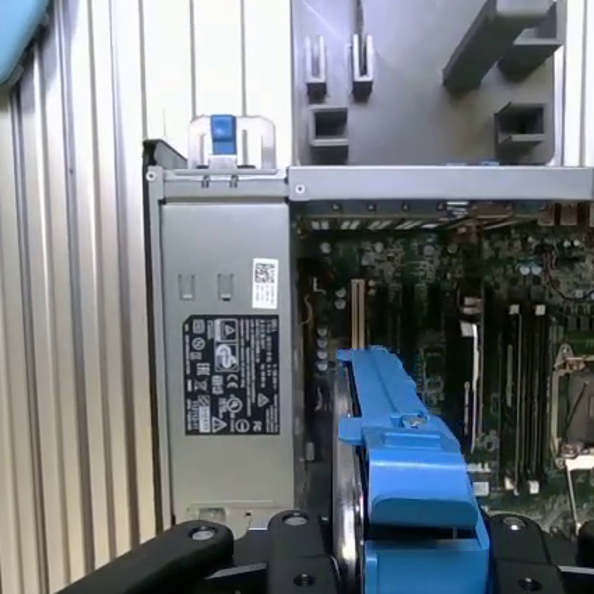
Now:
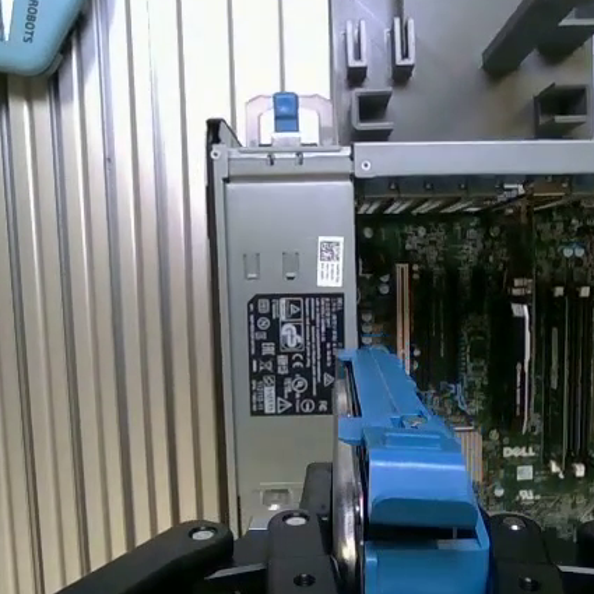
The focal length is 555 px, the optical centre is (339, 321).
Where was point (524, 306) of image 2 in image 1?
[473, 325]
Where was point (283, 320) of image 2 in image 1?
[218, 341]
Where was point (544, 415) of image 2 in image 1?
[500, 432]
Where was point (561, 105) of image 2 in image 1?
[520, 123]
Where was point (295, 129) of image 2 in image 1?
[232, 151]
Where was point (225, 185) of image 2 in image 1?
[161, 206]
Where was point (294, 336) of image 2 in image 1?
[229, 356]
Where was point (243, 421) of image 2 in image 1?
[178, 440]
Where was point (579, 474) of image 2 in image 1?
[533, 491]
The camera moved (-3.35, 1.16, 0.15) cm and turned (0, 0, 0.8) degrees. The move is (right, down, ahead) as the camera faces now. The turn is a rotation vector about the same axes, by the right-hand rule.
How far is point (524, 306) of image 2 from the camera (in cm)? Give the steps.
In image 1: (473, 325)
Lens distortion: small
Without the rotation = (473, 325) rotated by (0, 0, -0.8) degrees = (473, 323)
Disparity in x = 473 - 524 = -51 px
Pixels from centre = 473 - 339 = 134 px
Depth = (focal length × move right - pixels from centre × move ahead) / disparity = (555 × (-3.35) - 134 × 0.15) / (-51) = (-1859.25 - 20.1) / (-51) = -1879.35 / (-51) = 36.9 cm
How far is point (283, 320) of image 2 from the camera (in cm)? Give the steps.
In image 1: (218, 341)
Lens distortion: small
Without the rotation = (218, 341) rotated by (0, 0, -0.8) degrees = (218, 343)
Disparity in x = 218 - 283 = -65 px
Pixels from centre = 218 - 339 = -121 px
Depth = (focal length × move right - pixels from centre × move ahead) / disparity = (555 × (-3.35) - (-121) × 0.15) / (-65) = (-1859.25 - (-18.15)) / (-65) = -1841.1 / (-65) = 28.3 cm
